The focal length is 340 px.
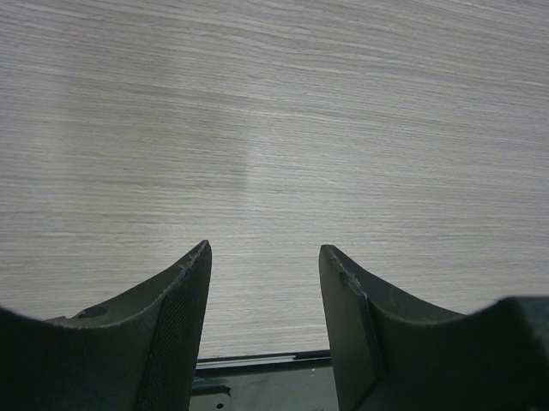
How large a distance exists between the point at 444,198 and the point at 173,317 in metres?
0.306

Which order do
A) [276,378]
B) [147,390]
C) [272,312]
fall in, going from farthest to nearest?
[276,378] > [272,312] > [147,390]

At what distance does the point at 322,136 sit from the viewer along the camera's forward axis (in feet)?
0.903

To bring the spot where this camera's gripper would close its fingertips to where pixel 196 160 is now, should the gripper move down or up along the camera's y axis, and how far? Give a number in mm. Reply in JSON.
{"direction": "up", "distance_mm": 54}

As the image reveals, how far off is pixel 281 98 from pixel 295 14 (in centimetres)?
5.9

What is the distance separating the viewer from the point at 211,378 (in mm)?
315

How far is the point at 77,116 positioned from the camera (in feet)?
0.744

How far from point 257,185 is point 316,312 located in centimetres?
13.9

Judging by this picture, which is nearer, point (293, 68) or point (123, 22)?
point (123, 22)

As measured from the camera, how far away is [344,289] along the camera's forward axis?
100 millimetres

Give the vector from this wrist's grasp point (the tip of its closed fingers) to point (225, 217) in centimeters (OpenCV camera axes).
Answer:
(-3.7, -1.0, 12.4)

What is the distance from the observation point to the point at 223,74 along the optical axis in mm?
243

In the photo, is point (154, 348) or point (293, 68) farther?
point (293, 68)

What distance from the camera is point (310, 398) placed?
0.352m

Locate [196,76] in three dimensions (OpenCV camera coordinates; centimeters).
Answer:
(-5.6, -9.3, 23.9)

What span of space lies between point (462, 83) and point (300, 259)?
0.212m

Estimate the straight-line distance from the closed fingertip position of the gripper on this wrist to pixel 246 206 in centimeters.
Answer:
12.9

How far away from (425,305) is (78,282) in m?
0.262

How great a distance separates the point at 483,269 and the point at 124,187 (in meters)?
0.367

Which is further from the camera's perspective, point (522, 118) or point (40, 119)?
point (522, 118)

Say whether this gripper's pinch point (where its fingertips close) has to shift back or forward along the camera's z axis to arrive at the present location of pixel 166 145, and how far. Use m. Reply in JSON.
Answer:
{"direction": "forward", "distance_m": 0.097}

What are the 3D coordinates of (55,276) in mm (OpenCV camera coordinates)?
(-167, 53, 253)

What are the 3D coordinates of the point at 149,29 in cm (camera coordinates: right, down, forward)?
(-8.4, -11.9, 22.4)

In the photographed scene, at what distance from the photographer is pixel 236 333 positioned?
30.7cm

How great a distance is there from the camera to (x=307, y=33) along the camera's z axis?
250 mm

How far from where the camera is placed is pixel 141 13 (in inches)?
8.66

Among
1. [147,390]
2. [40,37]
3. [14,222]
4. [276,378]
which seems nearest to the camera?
[147,390]
